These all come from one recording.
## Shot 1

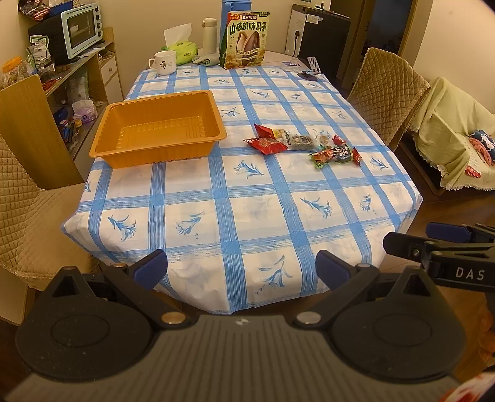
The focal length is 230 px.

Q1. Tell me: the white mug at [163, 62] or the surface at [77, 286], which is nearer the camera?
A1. the surface at [77, 286]

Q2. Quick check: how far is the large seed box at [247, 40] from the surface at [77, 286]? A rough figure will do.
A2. 0.94 metres

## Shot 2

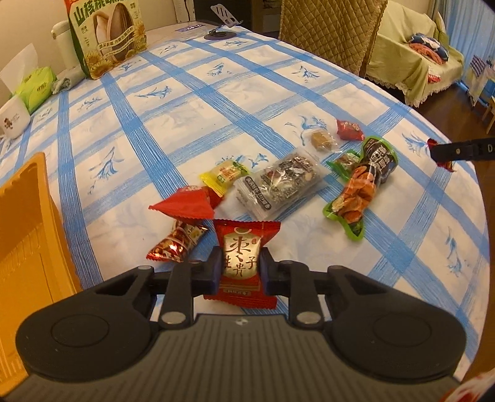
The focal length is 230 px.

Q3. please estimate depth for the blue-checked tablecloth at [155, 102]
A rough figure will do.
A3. 0.32 metres

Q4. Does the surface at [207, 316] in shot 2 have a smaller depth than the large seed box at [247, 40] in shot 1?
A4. yes

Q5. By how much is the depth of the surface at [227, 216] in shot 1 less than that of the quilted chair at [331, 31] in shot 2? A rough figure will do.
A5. 0.27 metres

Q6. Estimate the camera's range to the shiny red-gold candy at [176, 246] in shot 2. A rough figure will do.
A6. 0.17 metres

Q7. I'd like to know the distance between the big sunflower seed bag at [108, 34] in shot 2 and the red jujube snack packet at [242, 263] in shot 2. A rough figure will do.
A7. 0.57 metres

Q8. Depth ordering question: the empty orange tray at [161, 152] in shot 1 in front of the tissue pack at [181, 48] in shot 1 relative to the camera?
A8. yes

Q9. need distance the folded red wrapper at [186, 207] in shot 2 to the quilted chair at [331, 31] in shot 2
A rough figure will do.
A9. 0.88 metres

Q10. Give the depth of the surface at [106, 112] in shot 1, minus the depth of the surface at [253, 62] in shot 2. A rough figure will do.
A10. 0.08 metres

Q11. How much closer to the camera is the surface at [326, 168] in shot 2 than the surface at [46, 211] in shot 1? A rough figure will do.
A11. 0.48 metres

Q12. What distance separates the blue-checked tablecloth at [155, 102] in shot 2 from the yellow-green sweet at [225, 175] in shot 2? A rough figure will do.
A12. 0.20 metres

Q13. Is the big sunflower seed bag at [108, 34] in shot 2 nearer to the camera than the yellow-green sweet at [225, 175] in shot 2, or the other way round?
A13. the yellow-green sweet

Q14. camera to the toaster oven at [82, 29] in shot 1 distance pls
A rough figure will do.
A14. 0.84 metres

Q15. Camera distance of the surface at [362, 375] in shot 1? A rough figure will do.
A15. 0.03 metres

